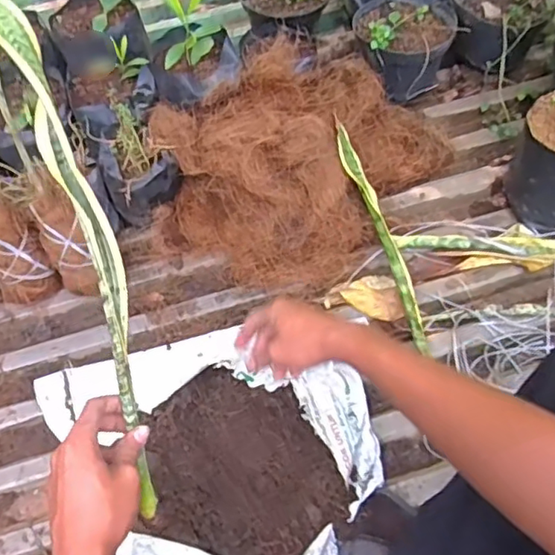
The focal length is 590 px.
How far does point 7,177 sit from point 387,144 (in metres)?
0.60

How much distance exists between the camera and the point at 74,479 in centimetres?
46.3

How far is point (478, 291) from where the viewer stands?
872mm

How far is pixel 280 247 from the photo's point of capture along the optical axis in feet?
2.93

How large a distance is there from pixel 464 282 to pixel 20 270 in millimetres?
644

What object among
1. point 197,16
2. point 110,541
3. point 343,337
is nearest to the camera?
point 110,541

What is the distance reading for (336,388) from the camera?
2.441ft

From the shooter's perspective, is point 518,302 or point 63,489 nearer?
point 63,489

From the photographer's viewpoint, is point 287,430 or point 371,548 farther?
point 287,430

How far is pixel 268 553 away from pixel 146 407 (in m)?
0.22

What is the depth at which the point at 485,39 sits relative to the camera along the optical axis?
99.7cm

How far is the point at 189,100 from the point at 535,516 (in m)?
0.76

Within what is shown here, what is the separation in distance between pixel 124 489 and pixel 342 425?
0.33 m

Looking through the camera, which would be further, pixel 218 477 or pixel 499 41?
pixel 499 41

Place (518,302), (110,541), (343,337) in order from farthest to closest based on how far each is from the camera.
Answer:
(518,302), (343,337), (110,541)

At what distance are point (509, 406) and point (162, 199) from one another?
2.090 ft

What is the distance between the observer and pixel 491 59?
39.12 inches

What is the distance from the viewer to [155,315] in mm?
875

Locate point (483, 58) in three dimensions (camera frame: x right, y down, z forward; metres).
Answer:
(0.354, -0.379, 1.023)

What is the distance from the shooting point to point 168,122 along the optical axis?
35.93 inches

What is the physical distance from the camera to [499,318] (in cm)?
83.9

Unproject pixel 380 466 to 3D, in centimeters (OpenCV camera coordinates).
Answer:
(12.5, 23.2, 74.6)

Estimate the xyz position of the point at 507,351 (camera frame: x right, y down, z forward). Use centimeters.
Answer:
(31.5, 10.0, 83.5)
